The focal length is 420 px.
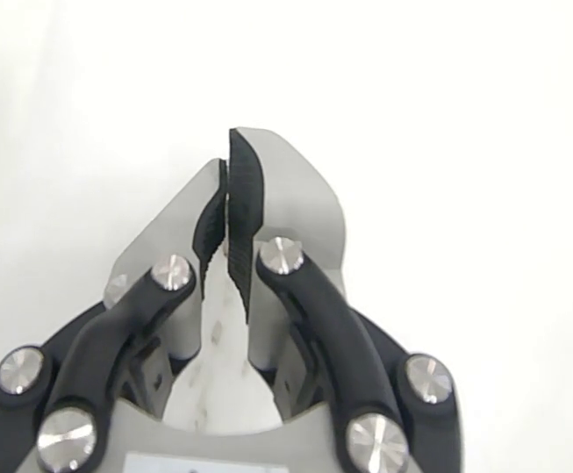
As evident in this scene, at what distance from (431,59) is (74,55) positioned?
0.602 ft

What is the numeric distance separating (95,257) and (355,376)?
0.121 metres

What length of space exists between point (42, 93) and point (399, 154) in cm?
16.9

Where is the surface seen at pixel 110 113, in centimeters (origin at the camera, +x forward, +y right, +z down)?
(16.5, -7.4, -5.2)

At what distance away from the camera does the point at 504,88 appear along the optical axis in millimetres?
243

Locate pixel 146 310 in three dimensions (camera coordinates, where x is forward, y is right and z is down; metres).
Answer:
(0.073, -0.023, 0.013)

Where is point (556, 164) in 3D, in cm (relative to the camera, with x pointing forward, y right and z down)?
(25.0, 14.7, -4.1)

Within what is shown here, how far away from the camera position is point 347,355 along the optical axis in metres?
0.073

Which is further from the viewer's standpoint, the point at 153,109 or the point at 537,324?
the point at 537,324

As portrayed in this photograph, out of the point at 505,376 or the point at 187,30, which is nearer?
the point at 187,30

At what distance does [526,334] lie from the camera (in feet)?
0.758

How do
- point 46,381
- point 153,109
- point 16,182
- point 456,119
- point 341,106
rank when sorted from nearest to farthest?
point 46,381, point 16,182, point 153,109, point 341,106, point 456,119

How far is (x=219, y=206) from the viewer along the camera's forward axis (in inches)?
3.92

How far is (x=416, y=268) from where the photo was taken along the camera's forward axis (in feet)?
0.693

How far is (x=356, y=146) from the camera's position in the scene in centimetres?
20.6

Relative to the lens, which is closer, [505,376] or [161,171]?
[161,171]

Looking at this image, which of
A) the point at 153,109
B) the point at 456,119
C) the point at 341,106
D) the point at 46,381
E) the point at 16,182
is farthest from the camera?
the point at 456,119

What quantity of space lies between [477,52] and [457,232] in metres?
0.104

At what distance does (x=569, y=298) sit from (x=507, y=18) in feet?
0.518

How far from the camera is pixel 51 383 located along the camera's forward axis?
6.5 centimetres

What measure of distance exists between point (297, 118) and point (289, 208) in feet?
0.393

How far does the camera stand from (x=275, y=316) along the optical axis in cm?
8.1

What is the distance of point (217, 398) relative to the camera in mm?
172
